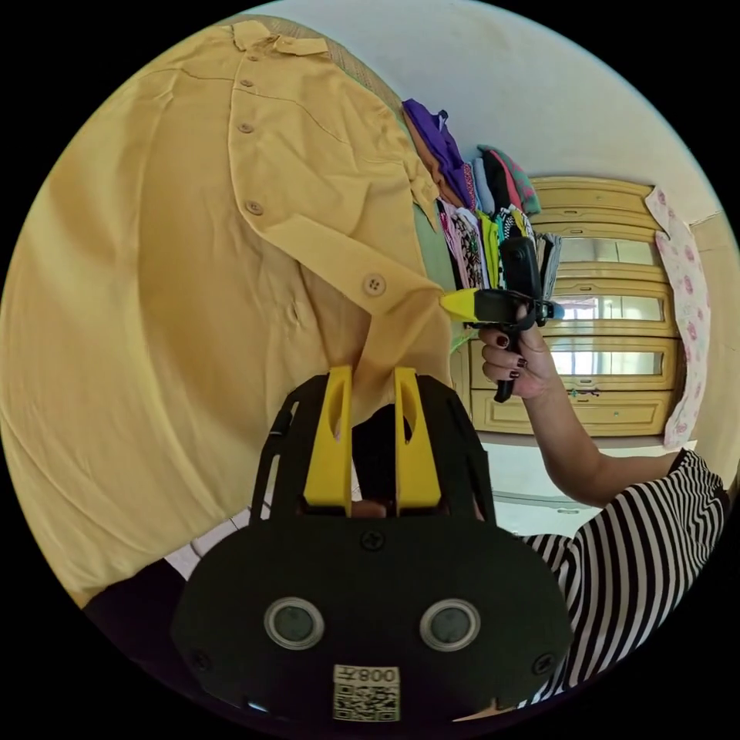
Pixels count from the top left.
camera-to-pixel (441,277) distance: 50 cm
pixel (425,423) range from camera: 9 cm
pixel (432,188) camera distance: 44 cm
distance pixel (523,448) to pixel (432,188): 175 cm
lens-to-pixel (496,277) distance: 56 cm
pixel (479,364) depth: 146 cm
